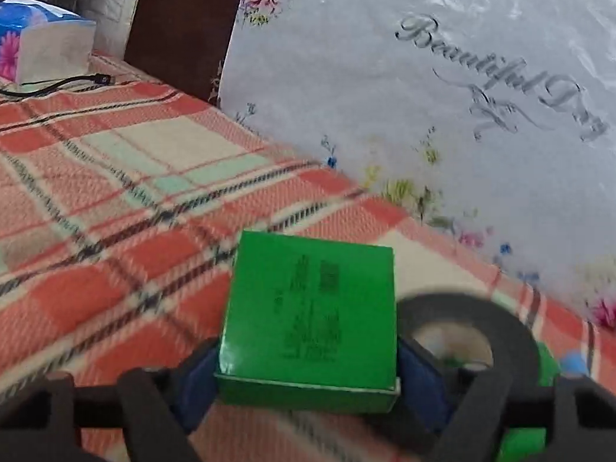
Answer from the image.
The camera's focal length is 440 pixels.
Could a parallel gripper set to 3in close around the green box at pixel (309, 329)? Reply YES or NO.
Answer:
YES
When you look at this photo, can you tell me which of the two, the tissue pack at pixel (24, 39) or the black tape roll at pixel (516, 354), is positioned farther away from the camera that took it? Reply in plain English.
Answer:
That would be the tissue pack.
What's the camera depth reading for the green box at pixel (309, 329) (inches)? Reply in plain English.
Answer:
5.0in from the camera.
